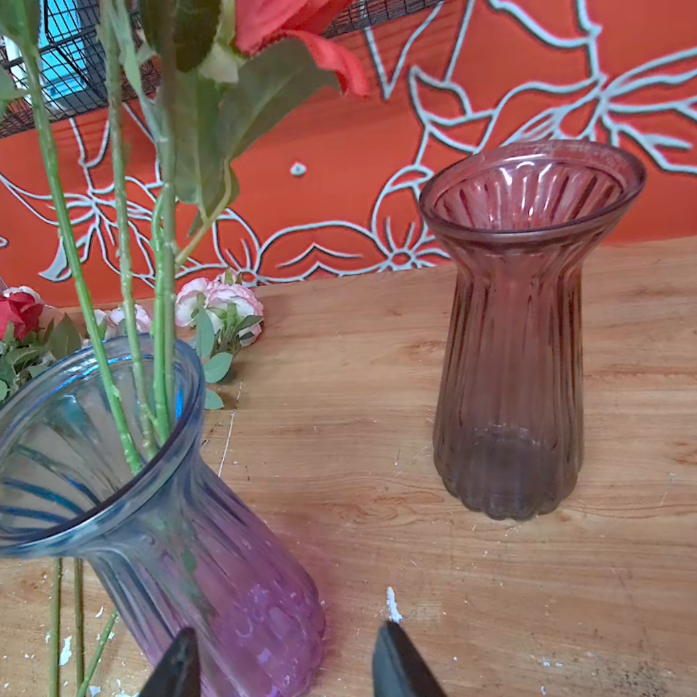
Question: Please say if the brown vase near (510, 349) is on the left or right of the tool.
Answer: right

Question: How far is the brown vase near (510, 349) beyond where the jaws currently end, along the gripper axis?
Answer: 174 mm

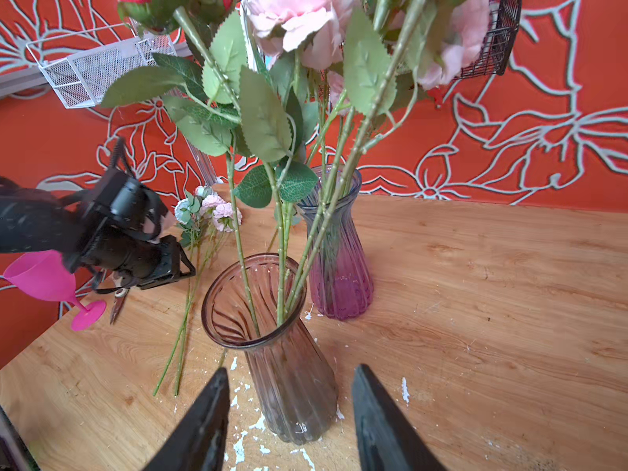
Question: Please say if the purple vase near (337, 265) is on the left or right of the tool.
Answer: right

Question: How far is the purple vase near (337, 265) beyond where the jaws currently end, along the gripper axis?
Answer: 258 mm

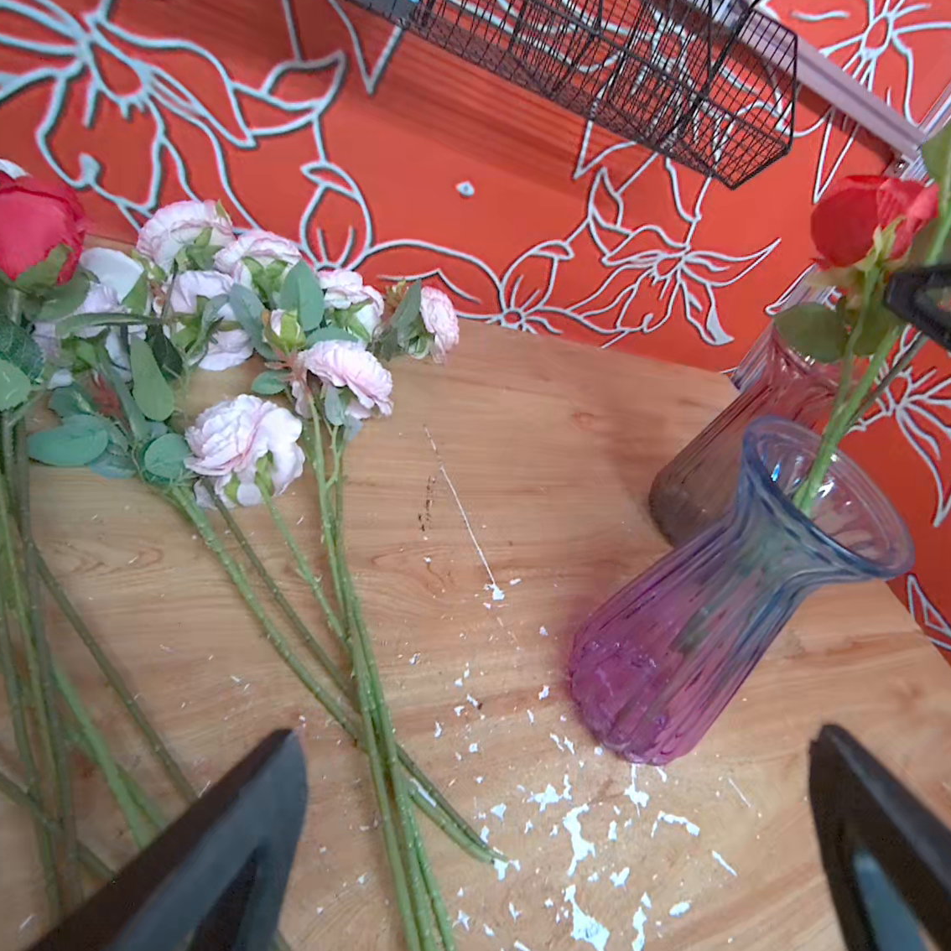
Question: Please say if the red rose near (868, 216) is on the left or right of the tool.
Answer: right

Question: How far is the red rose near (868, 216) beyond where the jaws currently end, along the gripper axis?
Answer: 291 mm

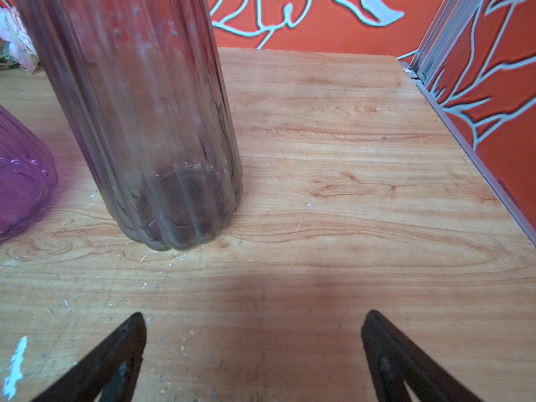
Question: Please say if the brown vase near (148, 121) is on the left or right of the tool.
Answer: left

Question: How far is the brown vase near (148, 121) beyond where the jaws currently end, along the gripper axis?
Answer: 46 mm

